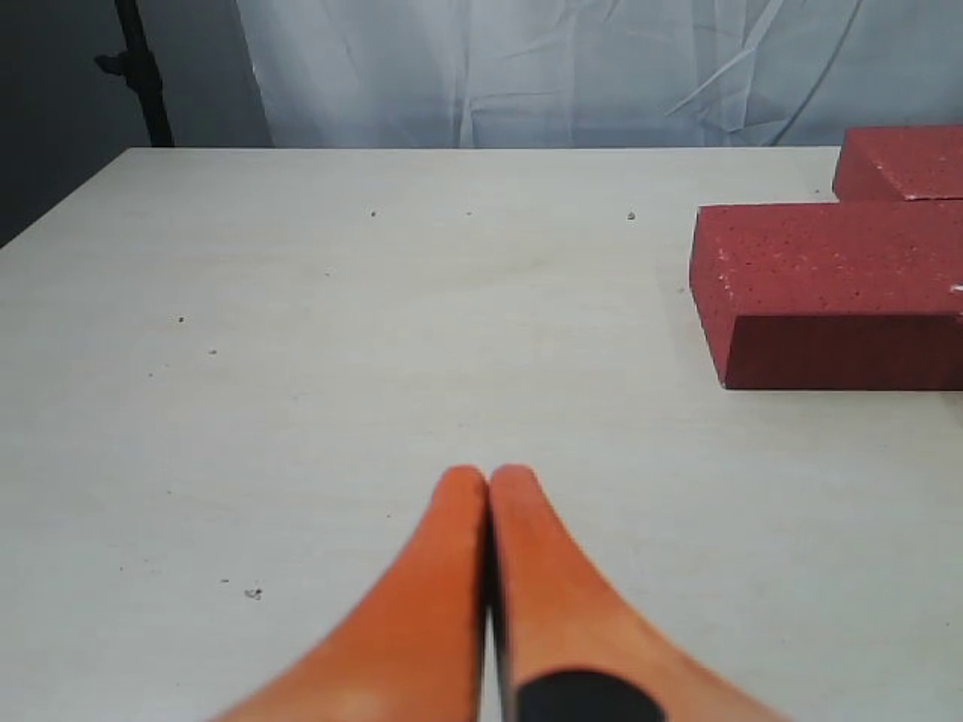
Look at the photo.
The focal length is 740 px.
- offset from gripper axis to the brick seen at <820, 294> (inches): right by 6.7, down by 1.7
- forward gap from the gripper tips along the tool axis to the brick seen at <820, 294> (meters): 0.257
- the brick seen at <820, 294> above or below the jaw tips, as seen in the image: above
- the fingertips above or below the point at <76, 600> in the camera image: above
